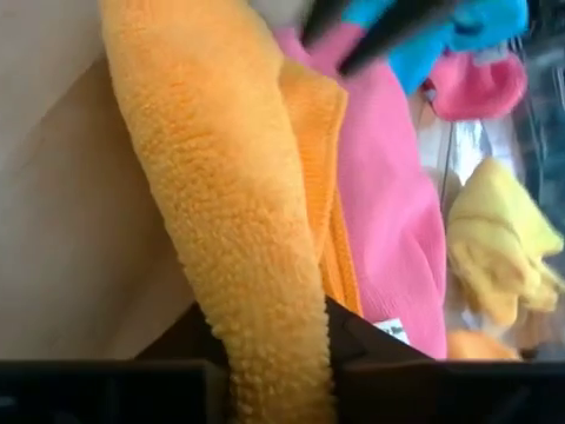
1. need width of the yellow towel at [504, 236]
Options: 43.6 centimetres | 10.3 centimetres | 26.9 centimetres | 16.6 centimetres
10.3 centimetres
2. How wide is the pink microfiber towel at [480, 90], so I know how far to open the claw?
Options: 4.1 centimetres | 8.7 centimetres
4.1 centimetres
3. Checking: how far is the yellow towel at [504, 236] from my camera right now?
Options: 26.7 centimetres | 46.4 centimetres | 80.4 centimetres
26.7 centimetres
